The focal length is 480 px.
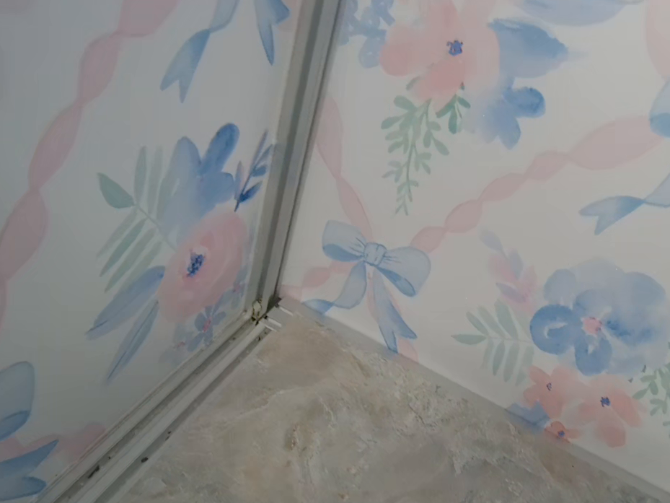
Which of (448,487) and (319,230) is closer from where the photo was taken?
(448,487)

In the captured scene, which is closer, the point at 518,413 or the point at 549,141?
the point at 549,141

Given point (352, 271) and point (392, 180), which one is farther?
point (352, 271)

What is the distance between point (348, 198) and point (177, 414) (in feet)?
0.95

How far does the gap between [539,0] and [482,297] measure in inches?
11.77

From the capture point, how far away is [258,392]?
0.51m

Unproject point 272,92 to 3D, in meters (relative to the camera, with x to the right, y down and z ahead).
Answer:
(-0.060, -0.151, 0.523)

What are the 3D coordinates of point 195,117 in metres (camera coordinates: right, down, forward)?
(-0.111, -0.101, 0.424)

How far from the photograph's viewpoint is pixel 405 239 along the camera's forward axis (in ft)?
1.92

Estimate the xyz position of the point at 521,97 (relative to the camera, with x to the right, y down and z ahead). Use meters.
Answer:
(0.192, -0.146, 0.485)

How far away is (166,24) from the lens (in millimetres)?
355

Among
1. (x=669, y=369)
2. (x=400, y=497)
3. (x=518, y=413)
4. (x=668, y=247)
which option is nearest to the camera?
(x=400, y=497)

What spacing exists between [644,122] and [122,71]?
0.45m

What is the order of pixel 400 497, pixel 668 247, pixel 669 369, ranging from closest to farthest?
pixel 400 497, pixel 668 247, pixel 669 369

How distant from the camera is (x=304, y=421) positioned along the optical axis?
49.1 cm

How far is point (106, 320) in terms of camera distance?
1.374ft

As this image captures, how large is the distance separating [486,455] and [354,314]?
0.24m

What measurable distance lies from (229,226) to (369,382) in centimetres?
22.7

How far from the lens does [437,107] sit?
1.711 feet

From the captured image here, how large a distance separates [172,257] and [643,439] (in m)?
0.57

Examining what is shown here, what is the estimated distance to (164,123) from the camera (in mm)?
392

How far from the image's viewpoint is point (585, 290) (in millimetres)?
519

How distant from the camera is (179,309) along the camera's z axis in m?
0.52
